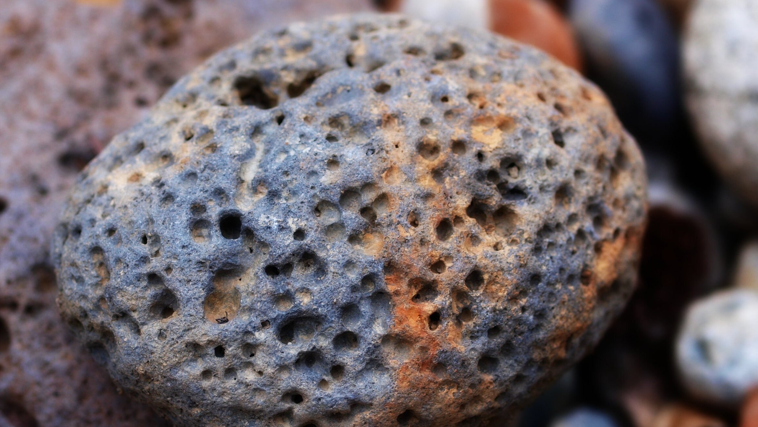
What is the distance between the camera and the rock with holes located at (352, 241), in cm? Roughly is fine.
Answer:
14 cm.
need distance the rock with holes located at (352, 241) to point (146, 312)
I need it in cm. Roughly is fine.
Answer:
3 cm.
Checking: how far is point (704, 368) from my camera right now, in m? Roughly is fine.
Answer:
0.21 m.
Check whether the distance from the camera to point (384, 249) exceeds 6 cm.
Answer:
Yep.
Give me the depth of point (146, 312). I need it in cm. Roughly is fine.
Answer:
15 cm.
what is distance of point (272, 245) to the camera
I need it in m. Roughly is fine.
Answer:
0.14 m.
